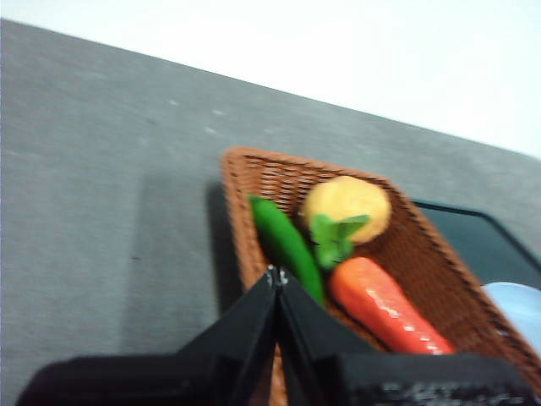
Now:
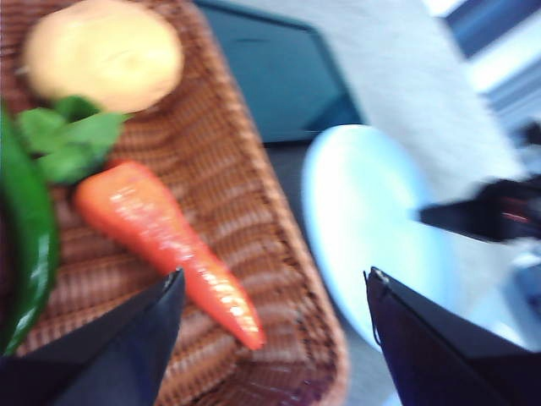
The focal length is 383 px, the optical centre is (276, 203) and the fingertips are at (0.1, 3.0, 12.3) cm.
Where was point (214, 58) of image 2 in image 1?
[413, 208]
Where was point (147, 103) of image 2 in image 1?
[369, 236]
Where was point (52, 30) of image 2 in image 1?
[321, 188]
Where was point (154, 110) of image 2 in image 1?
[369, 249]
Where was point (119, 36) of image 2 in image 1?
[357, 189]
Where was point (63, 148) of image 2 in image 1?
[328, 242]
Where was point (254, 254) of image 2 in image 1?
[472, 341]
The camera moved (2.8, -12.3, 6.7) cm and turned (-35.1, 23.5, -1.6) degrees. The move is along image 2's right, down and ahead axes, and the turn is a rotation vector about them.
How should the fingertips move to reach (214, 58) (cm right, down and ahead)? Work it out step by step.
Same point in image 1: (413, 208)
Lens distortion: small
Without the rotation = (413, 208) rotated by (35.1, -23.5, 1.6) degrees = (259, -51)
Disparity in y = -51 − 58 = -109 px
Pixels from centre = -51 − 203 = -254 px
Depth = (focal length × move down − pixels from centre × move ahead) ÷ disparity = (383 × (-12.3) − (-254) × 6.7) ÷ (-109) = (-4710.9 − (-1701.8)) ÷ (-109) = -3009.1 ÷ (-109) = 27.6 cm
Right of the camera = (x − centre x) × depth ÷ focal length = (214 − 276) × 27.6 ÷ 383 = -4.5 cm
Down from the camera = (y − centre y) × depth ÷ focal length = (58 − 203) × 27.6 ÷ 383 = -10.4 cm
From the fingertips = (right, down, depth) − fingertips = (-4.5, -10.4, 27.6) − (0.1, 3.0, 12.3) = (-4.6, -13.4, 15.3) cm
Between the fingers? no
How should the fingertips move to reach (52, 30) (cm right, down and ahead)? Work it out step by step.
Same point in image 1: (321, 188)
Lens distortion: small
Without the rotation = (321, 188) rotated by (35.1, -23.5, 1.6) degrees = (150, -102)
Disparity in y = -102 − 30 = -132 px
Pixels from centre = -102 − 203 = -305 px
Depth = (focal length × move down − pixels from centre × move ahead) ÷ disparity = (383 × (-12.3) − (-305) × 6.7) ÷ (-132) = (-4710.9 − (-2043.5)) ÷ (-132) = -2667.4 ÷ (-132) = 20.2 cm
Right of the camera = (x − centre x) × depth ÷ focal length = (52 − 276) × 20.2 ÷ 383 = -11.8 cm
Down from the camera = (y − centre y) × depth ÷ focal length = (30 − 203) × 20.2 ÷ 383 = -9.1 cm
From the fingertips = (right, down, depth) − fingertips = (-11.8, -9.1, 20.2) − (0.1, 3.0, 12.3) = (-11.9, -12.1, 7.9) cm
Between the fingers? no
